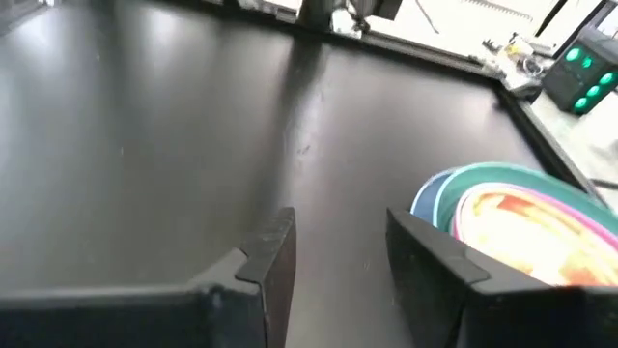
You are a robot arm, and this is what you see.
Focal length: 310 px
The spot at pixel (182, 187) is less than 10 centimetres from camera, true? No
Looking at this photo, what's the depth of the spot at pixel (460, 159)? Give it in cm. Approximately 39.7 centimetres.
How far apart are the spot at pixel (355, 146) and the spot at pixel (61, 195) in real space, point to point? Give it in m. Just about 0.280 metres.
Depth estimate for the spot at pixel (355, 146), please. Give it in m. It's about 0.364 metres away.
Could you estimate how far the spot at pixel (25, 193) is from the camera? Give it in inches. The spot at pixel (25, 193) sits about 9.2 inches away.
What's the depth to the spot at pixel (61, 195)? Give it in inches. Around 9.5 inches.
